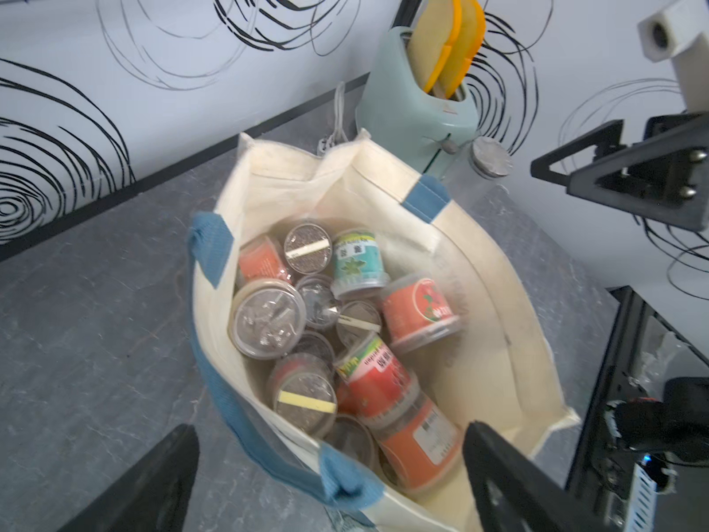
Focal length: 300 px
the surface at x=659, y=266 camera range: 0.65 m
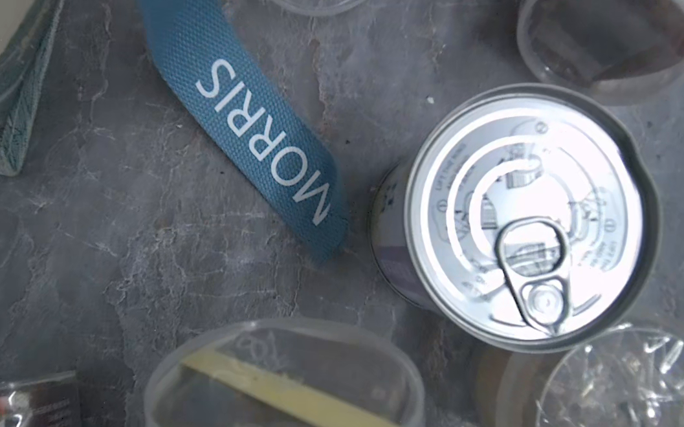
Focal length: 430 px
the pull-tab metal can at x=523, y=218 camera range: 0.14 m
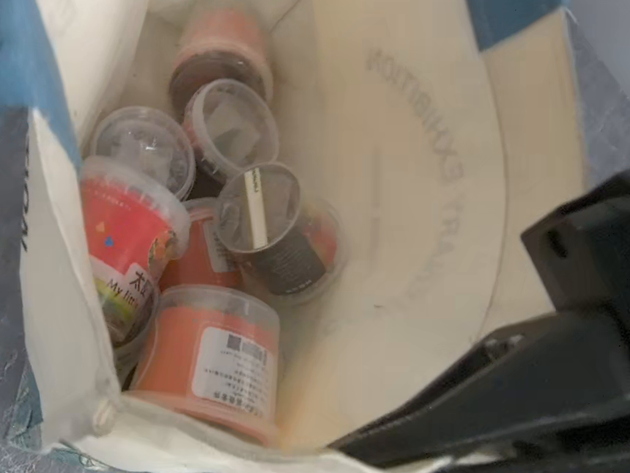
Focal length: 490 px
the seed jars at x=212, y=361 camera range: 0.21 m
